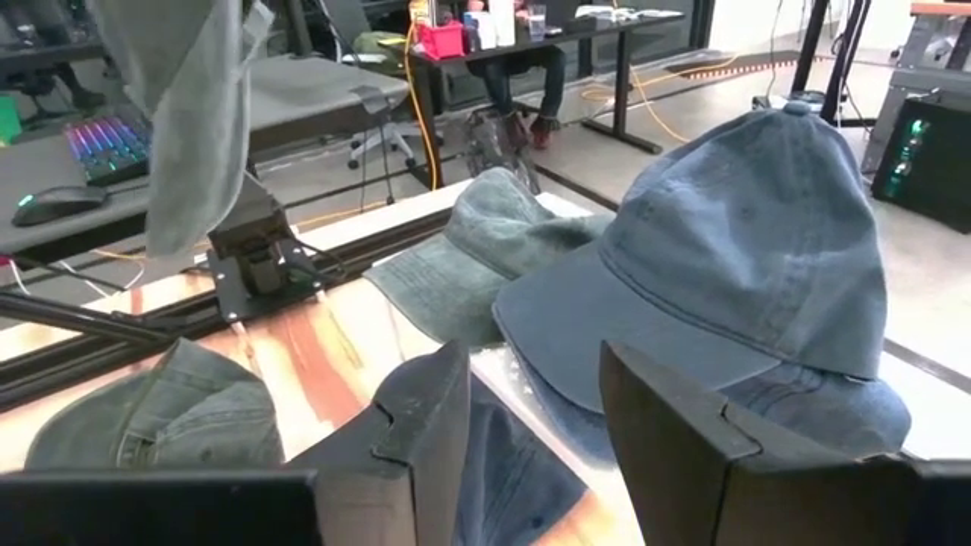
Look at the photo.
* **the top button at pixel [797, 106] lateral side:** Right
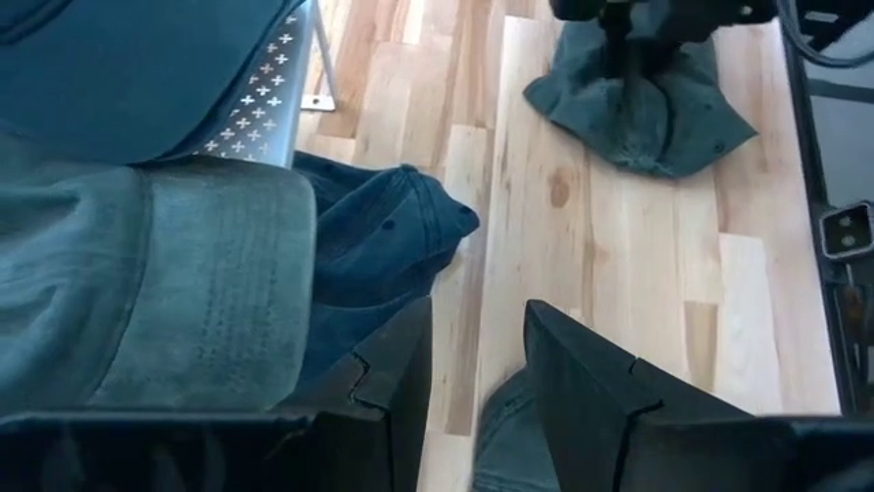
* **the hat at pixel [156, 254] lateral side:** Left
